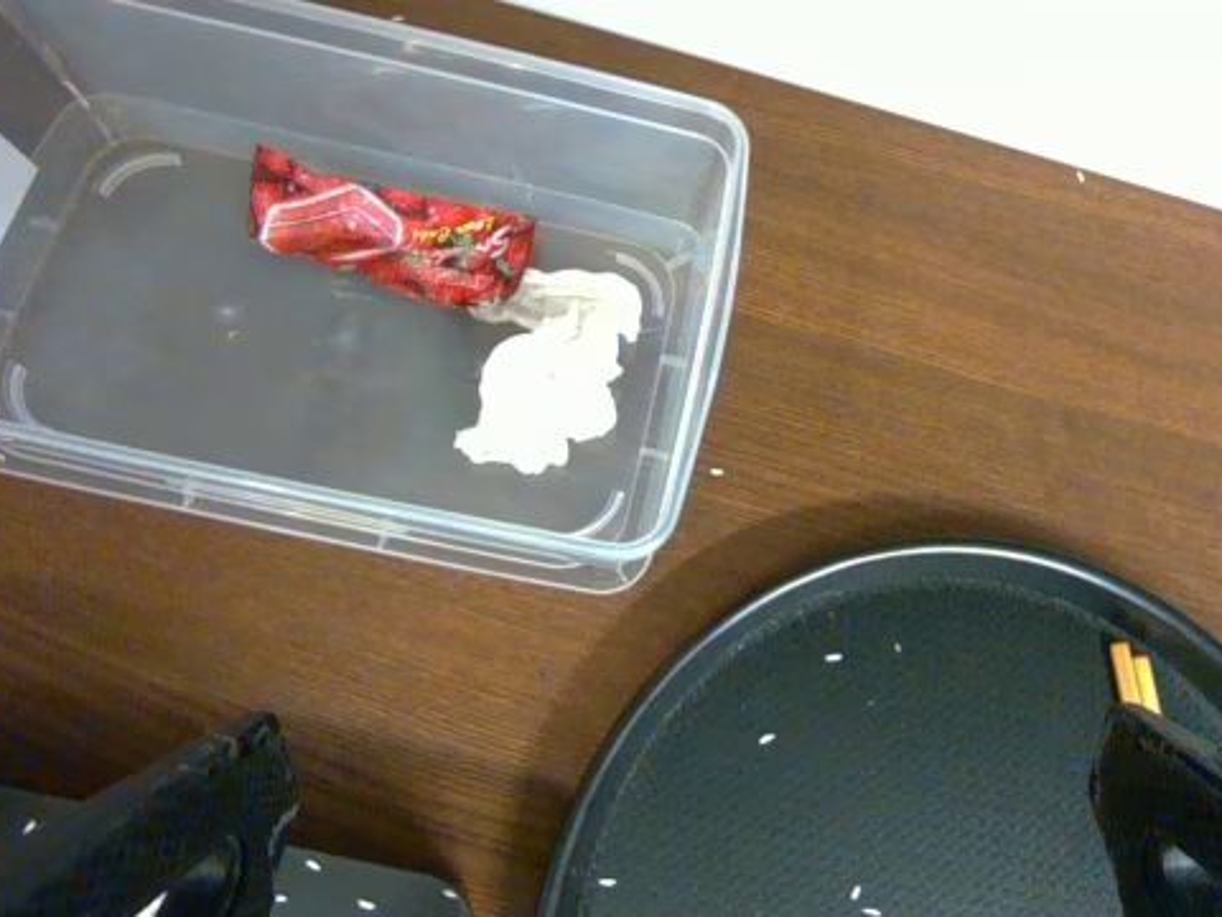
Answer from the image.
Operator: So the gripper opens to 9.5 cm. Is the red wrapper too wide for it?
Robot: Nope
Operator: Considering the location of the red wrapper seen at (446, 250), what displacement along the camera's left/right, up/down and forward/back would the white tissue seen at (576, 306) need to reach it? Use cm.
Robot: Left by 6.1 cm; up by 2.8 cm; forward by 0.8 cm
